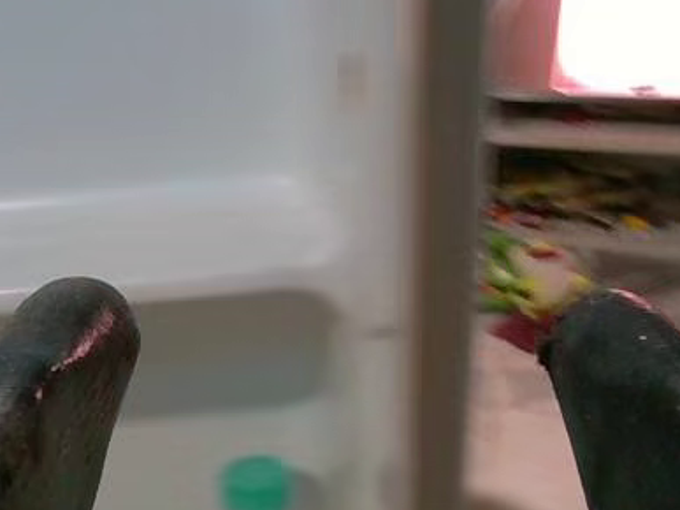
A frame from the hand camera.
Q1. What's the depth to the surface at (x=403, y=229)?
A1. ~7.5 inches.

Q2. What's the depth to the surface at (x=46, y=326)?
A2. ~3.1 inches.

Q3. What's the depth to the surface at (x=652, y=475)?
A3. ~3.0 inches.

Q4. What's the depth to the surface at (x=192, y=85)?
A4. ~8.5 inches.

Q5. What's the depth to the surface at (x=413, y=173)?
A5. ~7.6 inches.

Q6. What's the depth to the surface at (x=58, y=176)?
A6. ~8.8 inches.

